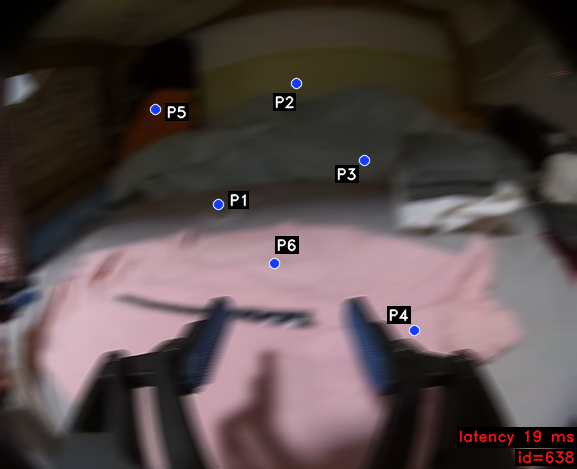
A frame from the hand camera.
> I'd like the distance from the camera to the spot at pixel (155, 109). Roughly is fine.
80 centimeters
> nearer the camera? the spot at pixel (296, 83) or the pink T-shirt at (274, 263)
The pink T-shirt at (274, 263)
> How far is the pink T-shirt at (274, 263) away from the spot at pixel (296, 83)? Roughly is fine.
101 centimeters
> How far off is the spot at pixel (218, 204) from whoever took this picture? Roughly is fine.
51 centimeters
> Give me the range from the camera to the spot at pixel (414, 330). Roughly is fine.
15 centimeters
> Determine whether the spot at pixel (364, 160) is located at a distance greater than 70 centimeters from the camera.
No
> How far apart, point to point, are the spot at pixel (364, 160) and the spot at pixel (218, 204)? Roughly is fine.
37 centimeters
